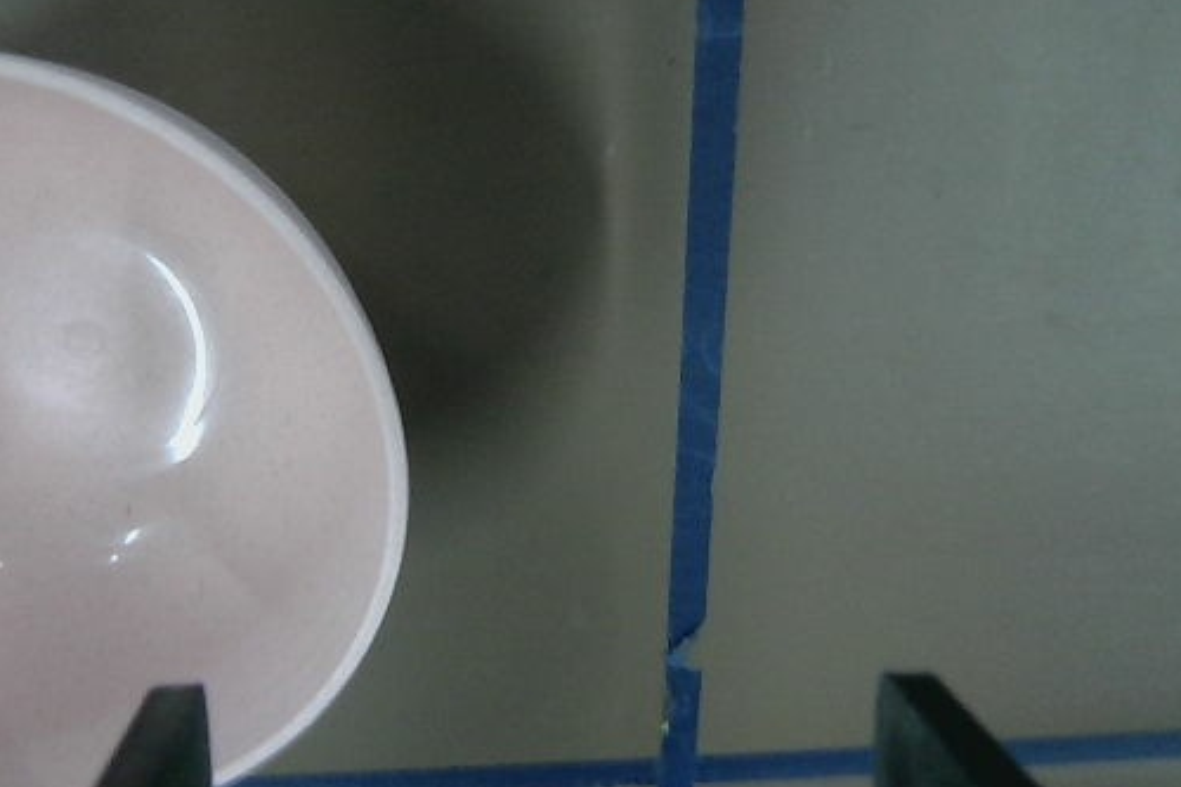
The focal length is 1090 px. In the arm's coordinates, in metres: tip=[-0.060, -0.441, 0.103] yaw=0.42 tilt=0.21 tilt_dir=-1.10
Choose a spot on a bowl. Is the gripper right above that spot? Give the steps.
Bowl: pixel (48, 424)
Going straight down, the gripper lands at: (499, 423)
Error right in the image ~ -0.106 m
Error up in the image ~ 0.003 m
Image right, in the arm's axes = (cos(yaw), sin(yaw)) = (cos(0.42), sin(0.42)) = (0.913, 0.408)
Image up, in the arm's axes = (-sin(yaw), cos(yaw)) = (-0.408, 0.913)
Move = error right * image right + error up * image up = -0.106 * (0.913, 0.408) + 0.003 * (-0.408, 0.913) = (-0.098, -0.041) m
Target = tip + move = (-0.060, -0.441) + (-0.098, -0.041) = (-0.158, -0.482) m
Length of the move = sqrt((-0.098)**2 + (-0.041)**2) = 0.106 m
Lined up (within 0.02 m)? 0.106 >= 0.02, so no
